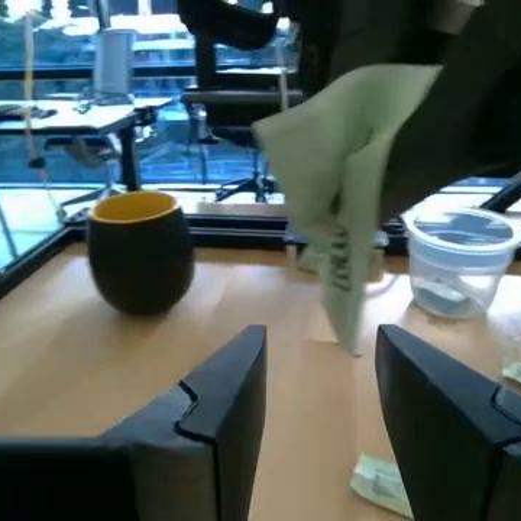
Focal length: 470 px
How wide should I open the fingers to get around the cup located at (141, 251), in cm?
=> 9.8 centimeters
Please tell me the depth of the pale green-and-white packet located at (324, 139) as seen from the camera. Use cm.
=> 8.2 centimeters
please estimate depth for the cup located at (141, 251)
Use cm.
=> 43.0 centimeters
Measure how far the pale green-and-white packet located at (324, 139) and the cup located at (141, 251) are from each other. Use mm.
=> 370 millimeters
